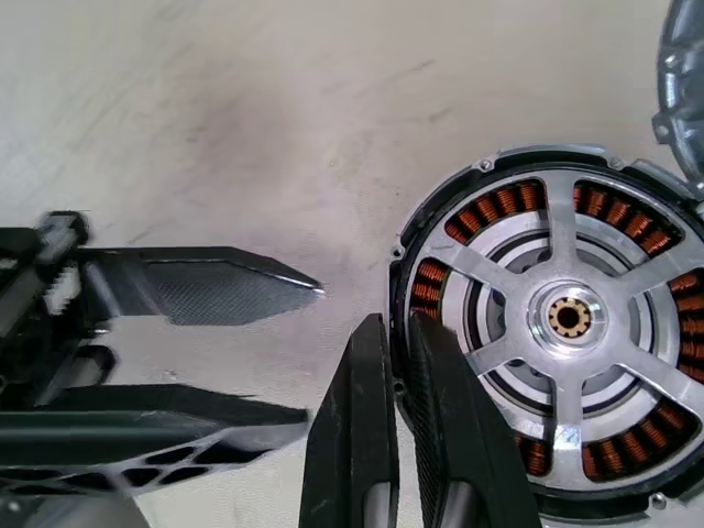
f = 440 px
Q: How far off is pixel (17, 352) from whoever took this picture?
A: Maybe 0.104 metres.
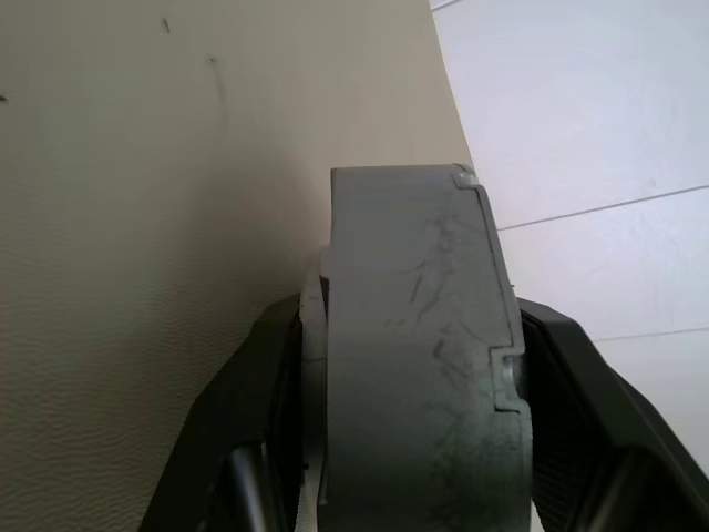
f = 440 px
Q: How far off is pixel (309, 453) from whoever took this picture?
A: Maybe 0.074 metres.
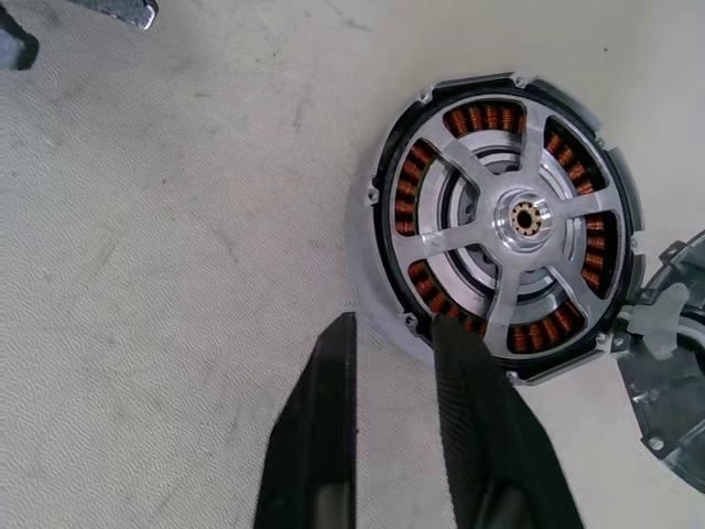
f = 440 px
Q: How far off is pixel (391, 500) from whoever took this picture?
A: Maybe 0.121 metres.
